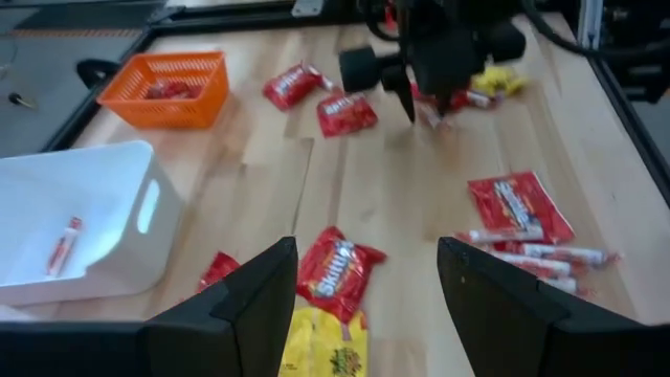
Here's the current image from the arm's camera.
Prompt: If you crop this photo from the top edge downward, is the red sweet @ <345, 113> the last of the two to be cut away, compared with the red candy packet @ <338, 261>?
Response: no

Prompt: Panning which way, left or right, would bring the white bin @ <103, 183> through the centre of the view before it exits?
Response: left

